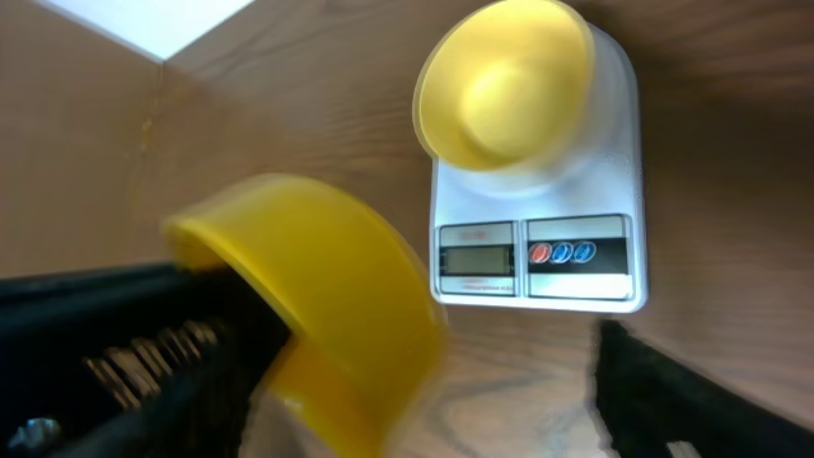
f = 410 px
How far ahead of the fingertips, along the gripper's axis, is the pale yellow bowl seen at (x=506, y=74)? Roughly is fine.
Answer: Approx. 26 cm.
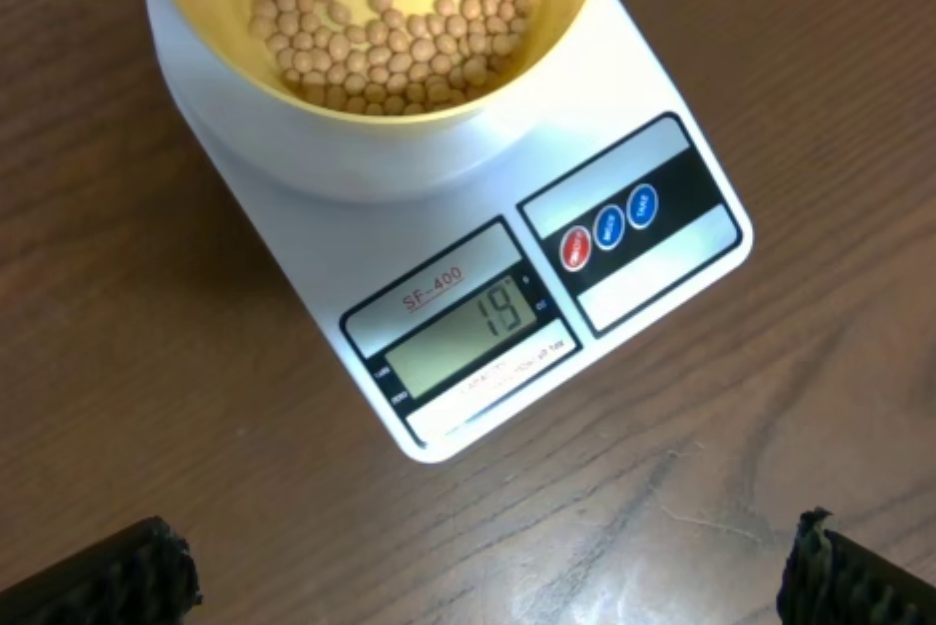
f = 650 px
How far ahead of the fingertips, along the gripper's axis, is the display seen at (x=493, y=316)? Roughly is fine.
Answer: Approx. 14 cm.
